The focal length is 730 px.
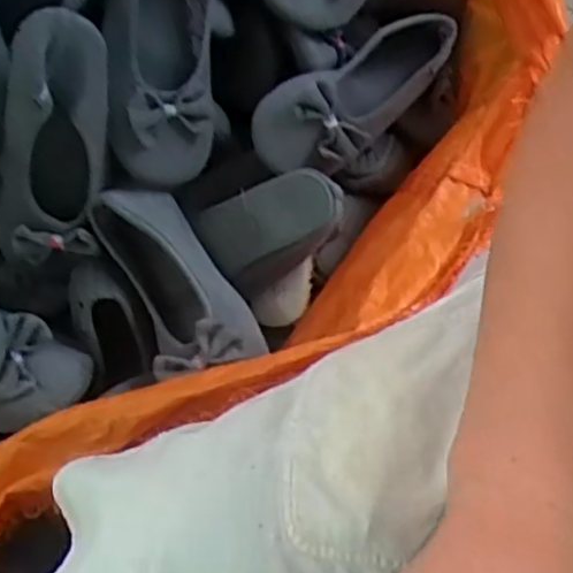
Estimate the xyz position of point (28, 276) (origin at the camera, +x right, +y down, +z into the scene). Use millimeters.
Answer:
(-244, -10, 700)

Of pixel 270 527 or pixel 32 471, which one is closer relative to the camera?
pixel 270 527

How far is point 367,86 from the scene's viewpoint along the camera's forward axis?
71.8cm

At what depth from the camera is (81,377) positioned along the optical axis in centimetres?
65.5

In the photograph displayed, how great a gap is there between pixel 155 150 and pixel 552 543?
49.8 cm

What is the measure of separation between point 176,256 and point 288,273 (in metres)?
0.110

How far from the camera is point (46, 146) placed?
0.608 metres

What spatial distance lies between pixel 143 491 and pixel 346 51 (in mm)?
558

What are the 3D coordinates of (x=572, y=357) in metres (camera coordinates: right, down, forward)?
(0.105, 0.026, 0.265)

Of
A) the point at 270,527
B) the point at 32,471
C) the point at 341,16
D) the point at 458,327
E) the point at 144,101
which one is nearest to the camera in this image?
the point at 270,527

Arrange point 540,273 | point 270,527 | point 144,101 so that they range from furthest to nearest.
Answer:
1. point 144,101
2. point 270,527
3. point 540,273

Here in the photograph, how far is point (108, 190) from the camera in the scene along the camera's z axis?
2.179 ft

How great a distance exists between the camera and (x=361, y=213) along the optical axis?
75.4 cm

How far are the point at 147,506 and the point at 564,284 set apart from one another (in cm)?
20.5

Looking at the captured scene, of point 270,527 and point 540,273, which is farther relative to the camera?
point 270,527

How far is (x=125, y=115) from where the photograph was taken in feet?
2.034

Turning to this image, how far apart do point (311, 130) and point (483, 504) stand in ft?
1.526

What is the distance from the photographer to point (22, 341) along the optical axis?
640 mm

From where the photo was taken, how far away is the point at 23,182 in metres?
0.632

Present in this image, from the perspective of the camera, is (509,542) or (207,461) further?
(207,461)

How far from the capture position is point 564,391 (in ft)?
0.844

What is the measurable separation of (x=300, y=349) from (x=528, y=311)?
11.10 inches

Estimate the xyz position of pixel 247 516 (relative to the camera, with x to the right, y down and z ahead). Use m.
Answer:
(-0.017, 0.100, 0.321)
